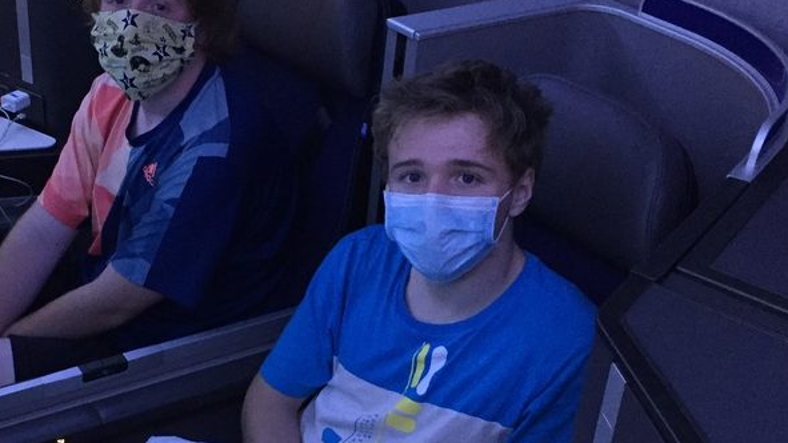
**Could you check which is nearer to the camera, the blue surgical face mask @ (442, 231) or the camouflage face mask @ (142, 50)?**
the blue surgical face mask

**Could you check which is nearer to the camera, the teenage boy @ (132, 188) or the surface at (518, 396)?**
the surface at (518, 396)

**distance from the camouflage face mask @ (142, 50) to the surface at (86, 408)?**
about 1.7 ft

